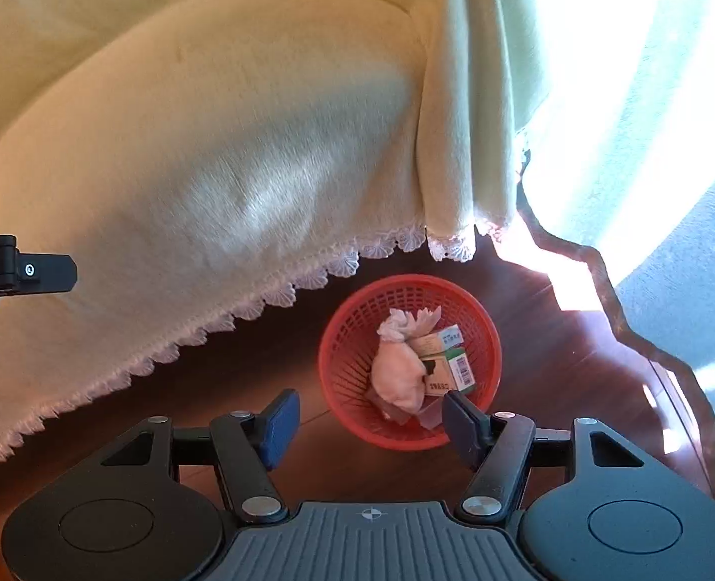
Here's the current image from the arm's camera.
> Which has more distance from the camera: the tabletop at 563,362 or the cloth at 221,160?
The tabletop.
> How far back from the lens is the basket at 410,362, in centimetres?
46.3 cm.
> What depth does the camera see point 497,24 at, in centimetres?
27.3 cm.
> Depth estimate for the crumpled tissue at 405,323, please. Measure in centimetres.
47.4 cm.
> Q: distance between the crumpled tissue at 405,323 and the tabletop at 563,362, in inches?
11.2 in.
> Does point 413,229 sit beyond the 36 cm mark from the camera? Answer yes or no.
Yes.
